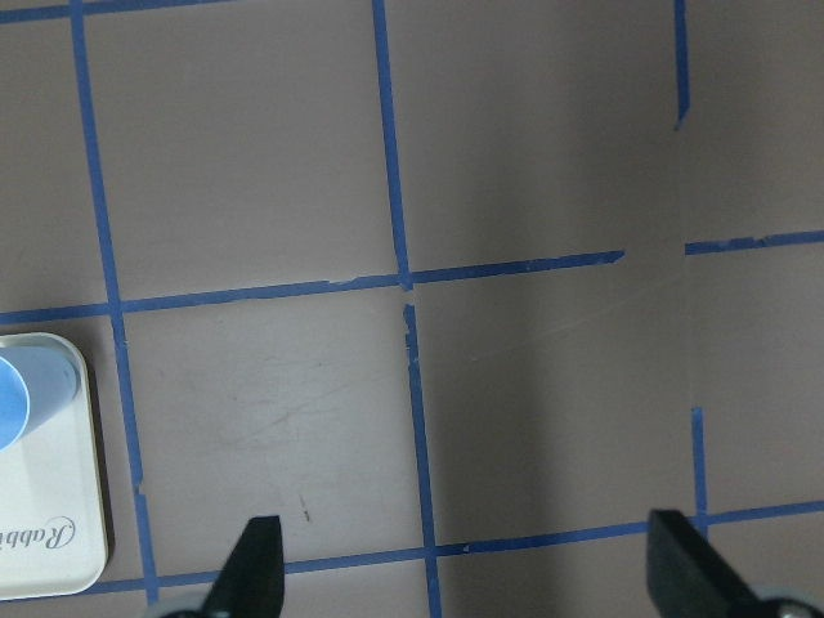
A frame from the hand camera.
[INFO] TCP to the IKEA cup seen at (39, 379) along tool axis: 10.7 in
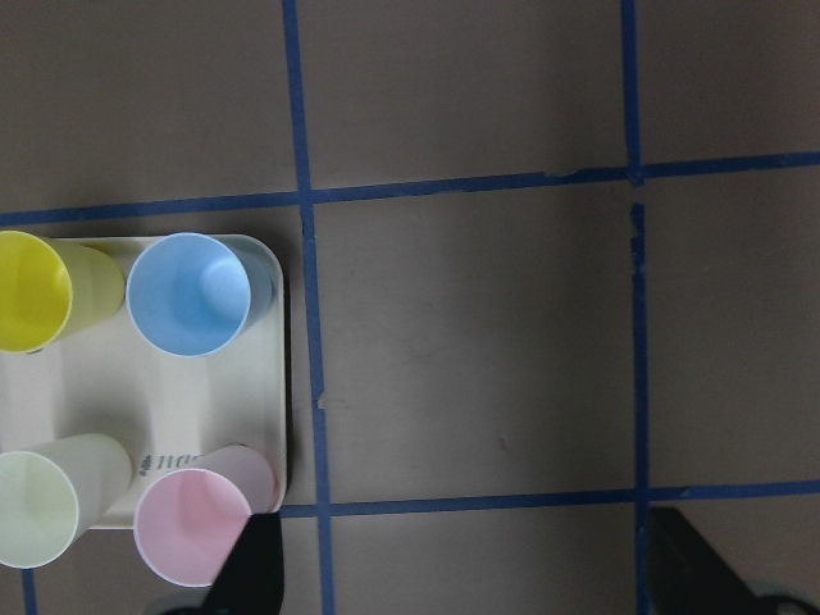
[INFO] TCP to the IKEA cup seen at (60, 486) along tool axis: 8.7 in
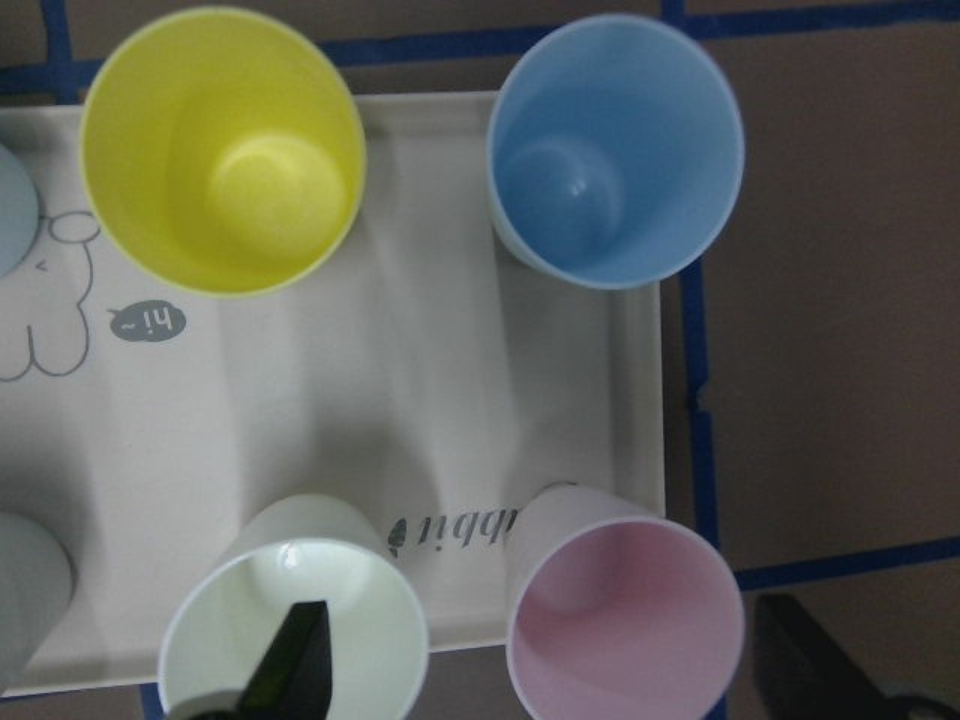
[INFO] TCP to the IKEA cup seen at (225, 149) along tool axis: 4.1 in
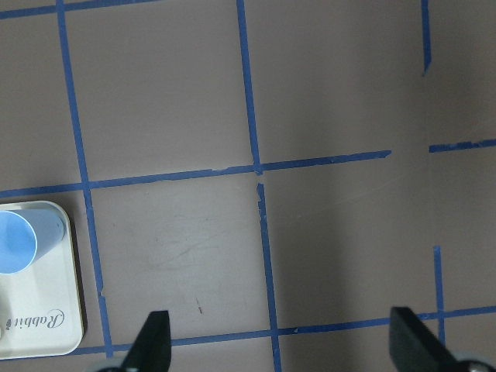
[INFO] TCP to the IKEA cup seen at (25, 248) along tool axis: 11.3 in
